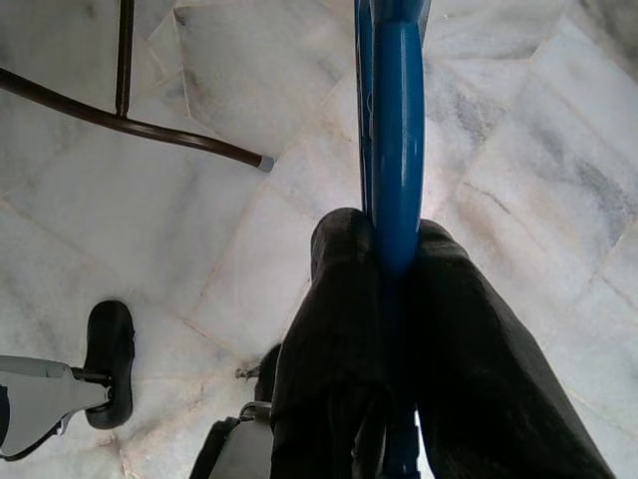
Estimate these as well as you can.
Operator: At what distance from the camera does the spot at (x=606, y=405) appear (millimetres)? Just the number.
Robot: 666
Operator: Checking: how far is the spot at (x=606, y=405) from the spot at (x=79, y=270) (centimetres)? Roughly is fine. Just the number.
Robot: 89
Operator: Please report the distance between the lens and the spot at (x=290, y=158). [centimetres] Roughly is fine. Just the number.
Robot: 67
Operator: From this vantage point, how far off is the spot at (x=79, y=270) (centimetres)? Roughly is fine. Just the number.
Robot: 64
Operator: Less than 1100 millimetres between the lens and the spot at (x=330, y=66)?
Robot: Yes
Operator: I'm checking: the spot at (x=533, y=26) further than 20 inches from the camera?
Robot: Yes
